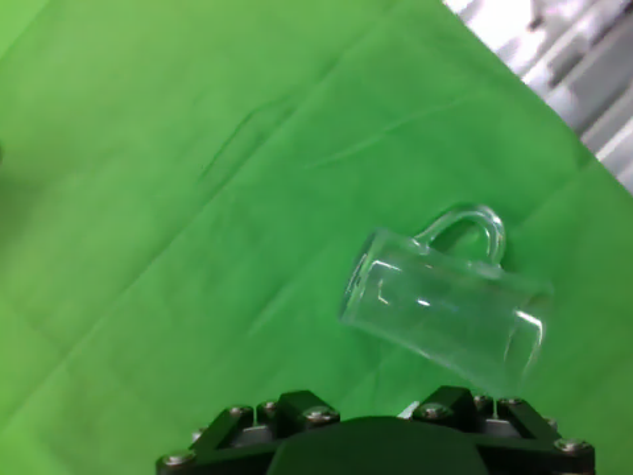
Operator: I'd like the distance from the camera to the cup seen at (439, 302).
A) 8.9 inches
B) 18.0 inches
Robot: B
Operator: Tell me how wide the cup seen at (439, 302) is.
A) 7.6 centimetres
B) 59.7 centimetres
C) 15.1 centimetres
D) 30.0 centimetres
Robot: C
